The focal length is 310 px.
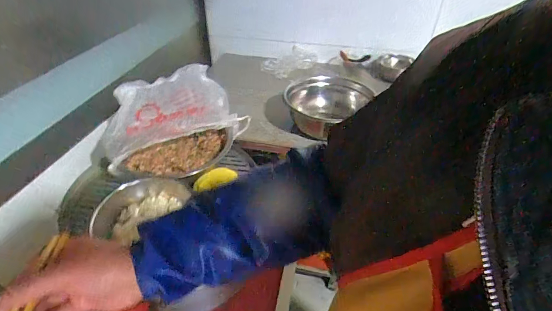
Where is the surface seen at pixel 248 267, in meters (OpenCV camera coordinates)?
(-0.030, 0.122, 0.340)

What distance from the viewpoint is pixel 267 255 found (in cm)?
34.2

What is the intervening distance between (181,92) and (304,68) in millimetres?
815

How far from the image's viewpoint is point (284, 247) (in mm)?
344

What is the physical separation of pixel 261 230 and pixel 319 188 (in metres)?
0.08

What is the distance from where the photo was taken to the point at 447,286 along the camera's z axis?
17.7 centimetres

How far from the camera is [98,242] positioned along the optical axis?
0.34 m

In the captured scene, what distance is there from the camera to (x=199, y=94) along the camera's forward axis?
0.86m

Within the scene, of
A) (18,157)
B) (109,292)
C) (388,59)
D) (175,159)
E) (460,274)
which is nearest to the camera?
(460,274)

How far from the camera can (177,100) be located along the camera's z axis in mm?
840

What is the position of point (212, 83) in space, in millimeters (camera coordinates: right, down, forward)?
(-182, -206, 896)

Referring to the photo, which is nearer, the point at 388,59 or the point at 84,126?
the point at 84,126

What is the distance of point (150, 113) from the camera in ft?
2.66

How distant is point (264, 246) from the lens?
1.123ft

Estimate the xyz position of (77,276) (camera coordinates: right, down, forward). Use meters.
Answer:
(-0.198, 0.121, 0.311)

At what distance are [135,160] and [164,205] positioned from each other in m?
0.17

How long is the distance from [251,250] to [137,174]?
0.49 m

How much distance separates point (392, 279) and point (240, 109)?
3.579ft

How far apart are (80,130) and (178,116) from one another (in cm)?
60.0

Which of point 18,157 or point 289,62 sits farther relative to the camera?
point 289,62

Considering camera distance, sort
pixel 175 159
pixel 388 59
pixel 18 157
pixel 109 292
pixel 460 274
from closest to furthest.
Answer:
pixel 460 274, pixel 109 292, pixel 175 159, pixel 18 157, pixel 388 59

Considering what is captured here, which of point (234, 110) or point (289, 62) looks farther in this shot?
point (289, 62)

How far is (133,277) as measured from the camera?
318 millimetres
